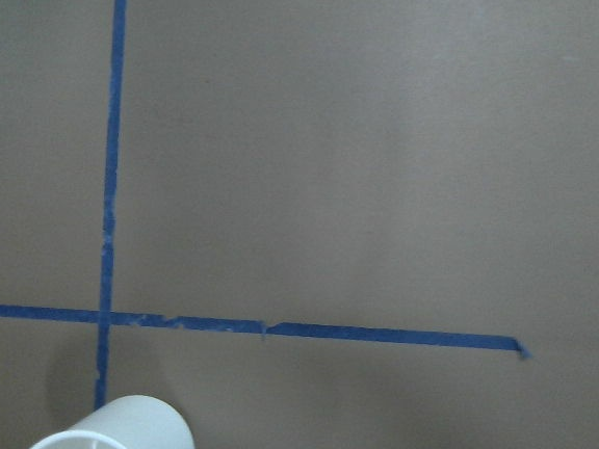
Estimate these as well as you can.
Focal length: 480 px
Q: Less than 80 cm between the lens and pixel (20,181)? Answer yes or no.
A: Yes
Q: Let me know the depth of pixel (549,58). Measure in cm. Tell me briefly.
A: About 34.6 cm.
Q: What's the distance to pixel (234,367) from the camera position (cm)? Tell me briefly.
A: I'd say 36.1 cm.
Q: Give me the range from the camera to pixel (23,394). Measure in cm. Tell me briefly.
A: Approximately 37.7 cm.
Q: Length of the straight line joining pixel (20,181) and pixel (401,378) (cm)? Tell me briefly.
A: The distance is about 33.3 cm.
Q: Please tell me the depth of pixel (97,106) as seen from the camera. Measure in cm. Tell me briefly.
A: 37.9 cm.
